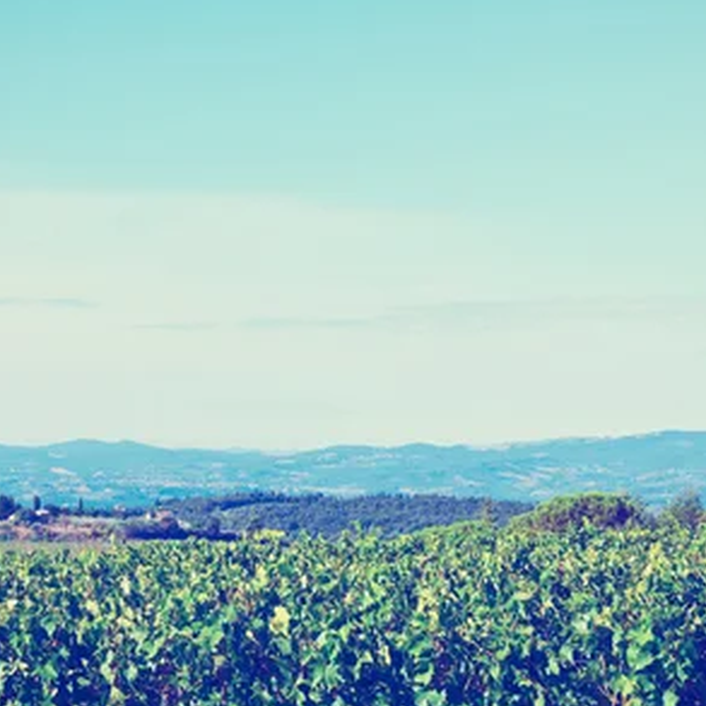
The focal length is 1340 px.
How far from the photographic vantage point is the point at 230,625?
37.3ft

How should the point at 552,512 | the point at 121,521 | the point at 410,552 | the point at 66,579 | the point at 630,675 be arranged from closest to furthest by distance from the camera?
the point at 630,675 < the point at 66,579 < the point at 410,552 < the point at 552,512 < the point at 121,521

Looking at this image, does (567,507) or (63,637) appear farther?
(567,507)

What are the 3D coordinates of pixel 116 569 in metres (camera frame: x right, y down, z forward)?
(-2.81, 2.59, 15.99)

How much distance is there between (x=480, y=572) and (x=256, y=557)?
9.76 ft

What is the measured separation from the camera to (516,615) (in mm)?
11634

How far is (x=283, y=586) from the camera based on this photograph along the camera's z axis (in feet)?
40.2

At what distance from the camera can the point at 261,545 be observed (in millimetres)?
17749

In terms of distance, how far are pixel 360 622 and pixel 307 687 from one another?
2.30ft

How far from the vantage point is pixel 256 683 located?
11.3 m

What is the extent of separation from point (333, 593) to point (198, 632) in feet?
5.12

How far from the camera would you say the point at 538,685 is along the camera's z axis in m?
11.3

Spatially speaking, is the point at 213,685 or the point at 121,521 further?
the point at 121,521

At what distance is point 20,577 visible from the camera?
1405 cm

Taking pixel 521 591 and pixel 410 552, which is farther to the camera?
pixel 410 552

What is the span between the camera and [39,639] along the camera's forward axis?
11320 mm

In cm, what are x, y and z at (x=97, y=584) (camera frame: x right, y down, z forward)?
(-272, 247, 1429)

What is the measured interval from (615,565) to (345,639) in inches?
191

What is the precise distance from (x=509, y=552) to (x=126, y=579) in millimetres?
7361

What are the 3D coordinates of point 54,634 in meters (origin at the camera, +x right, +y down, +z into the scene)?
(-2.52, 2.38, 11.32)

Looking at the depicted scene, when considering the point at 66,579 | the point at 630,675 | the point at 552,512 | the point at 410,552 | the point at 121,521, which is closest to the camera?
the point at 630,675

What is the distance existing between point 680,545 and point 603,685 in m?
8.43

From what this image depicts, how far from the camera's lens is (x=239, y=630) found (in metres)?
11.4
